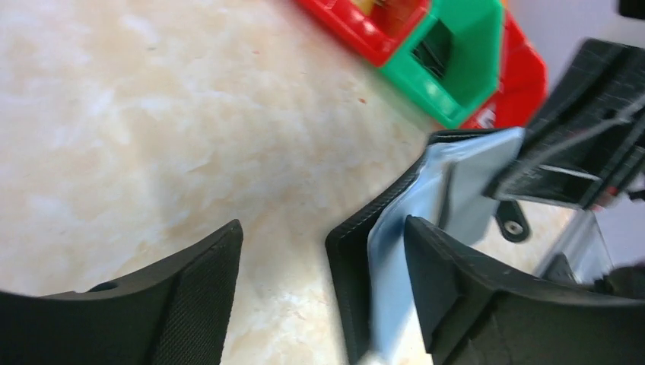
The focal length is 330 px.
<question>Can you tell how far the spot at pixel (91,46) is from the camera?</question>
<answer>21.3 cm</answer>
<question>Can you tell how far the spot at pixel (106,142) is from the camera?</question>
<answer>20.9 cm</answer>
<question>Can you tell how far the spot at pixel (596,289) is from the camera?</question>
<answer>43.2 cm</answer>
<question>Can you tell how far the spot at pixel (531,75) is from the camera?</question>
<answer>47.3 cm</answer>
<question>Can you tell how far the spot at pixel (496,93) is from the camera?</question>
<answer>36.4 cm</answer>
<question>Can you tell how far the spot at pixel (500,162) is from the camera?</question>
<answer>19.3 cm</answer>
